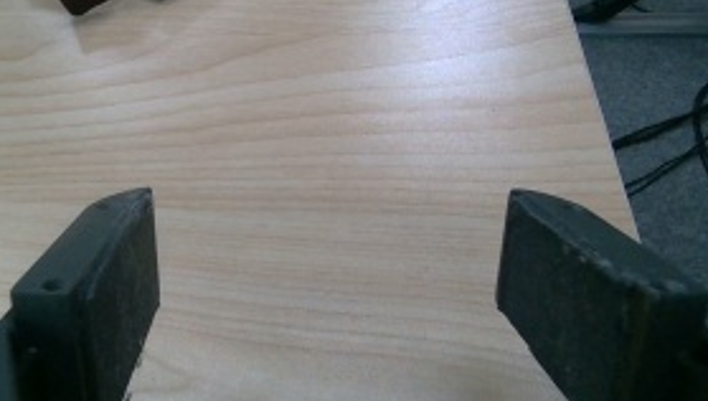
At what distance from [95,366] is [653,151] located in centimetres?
110.1

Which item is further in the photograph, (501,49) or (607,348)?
(501,49)

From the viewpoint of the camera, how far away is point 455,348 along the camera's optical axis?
4.93 inches

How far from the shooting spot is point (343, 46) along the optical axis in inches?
7.87

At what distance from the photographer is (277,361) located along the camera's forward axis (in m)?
0.12

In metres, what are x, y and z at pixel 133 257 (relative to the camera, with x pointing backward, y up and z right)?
(-0.085, -0.009, -0.036)

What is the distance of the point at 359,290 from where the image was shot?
5.32 inches

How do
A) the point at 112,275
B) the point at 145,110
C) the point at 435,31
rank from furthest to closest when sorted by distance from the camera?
the point at 435,31 > the point at 145,110 > the point at 112,275

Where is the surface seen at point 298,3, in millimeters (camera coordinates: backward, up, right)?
(-221, 80, -23)

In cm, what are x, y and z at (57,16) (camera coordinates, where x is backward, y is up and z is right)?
(-22.5, 8.1, -12.9)

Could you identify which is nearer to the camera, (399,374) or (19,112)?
(399,374)

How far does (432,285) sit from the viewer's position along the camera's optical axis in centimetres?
13.6

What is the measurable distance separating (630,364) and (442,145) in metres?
0.10

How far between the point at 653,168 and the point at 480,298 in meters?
0.98

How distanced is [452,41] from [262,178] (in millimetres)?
87

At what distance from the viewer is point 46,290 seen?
0.06 metres

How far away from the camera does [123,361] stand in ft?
0.26

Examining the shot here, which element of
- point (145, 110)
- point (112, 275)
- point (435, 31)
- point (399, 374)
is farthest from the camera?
point (435, 31)

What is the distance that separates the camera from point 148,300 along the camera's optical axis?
3.66 inches

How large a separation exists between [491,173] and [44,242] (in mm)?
127

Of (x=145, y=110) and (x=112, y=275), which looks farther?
(x=145, y=110)

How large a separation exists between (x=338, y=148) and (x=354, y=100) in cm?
2.3

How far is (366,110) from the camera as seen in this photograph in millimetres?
177
